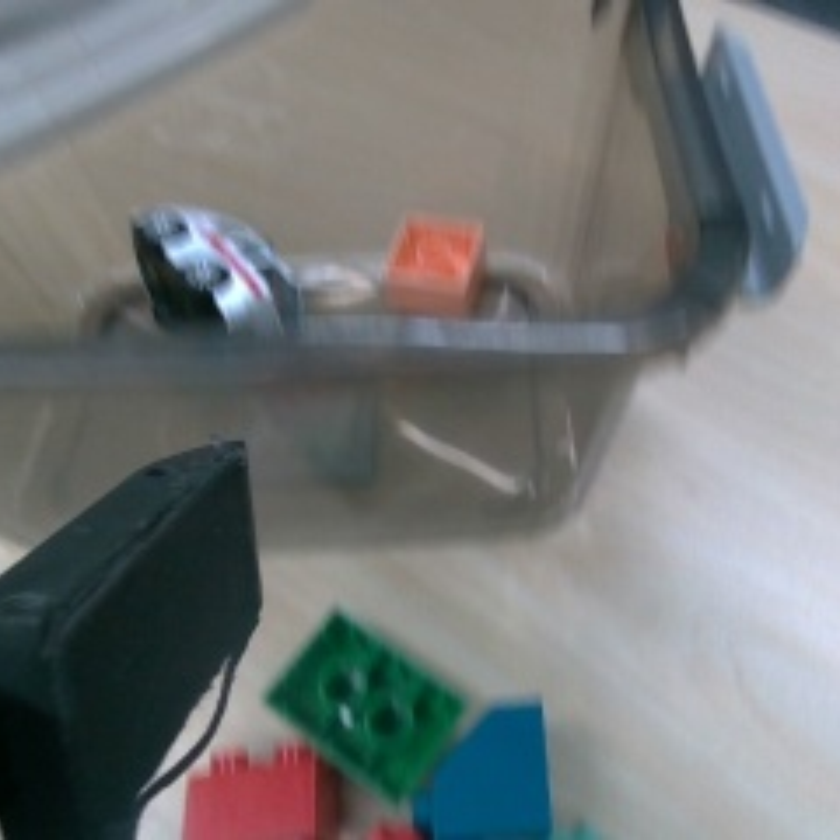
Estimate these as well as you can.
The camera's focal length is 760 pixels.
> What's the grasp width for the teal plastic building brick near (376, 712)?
I'd put it at 3.1 centimeters.
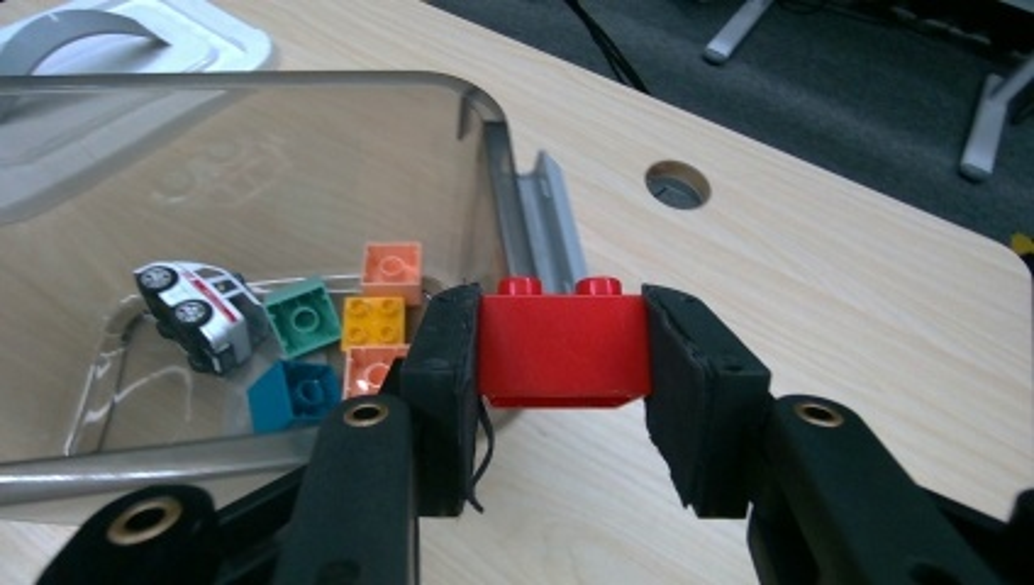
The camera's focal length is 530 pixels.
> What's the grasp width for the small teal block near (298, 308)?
I'd put it at 3.2 centimeters.
